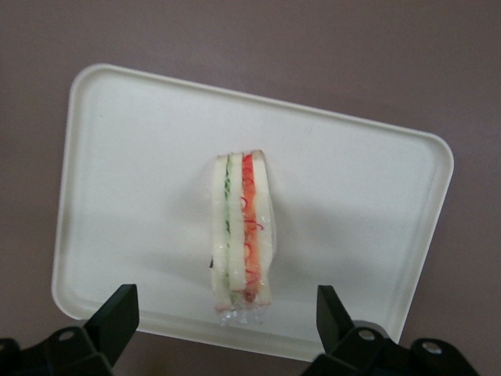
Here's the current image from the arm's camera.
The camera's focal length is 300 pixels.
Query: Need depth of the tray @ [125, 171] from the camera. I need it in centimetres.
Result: 30.6 cm.
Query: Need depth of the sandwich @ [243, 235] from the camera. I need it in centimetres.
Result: 25.4 cm.
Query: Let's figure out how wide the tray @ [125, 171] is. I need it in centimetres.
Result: 27.0 cm.
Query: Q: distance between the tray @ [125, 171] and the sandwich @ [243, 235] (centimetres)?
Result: 14.3 cm.
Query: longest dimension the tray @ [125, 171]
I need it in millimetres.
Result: 387 mm.
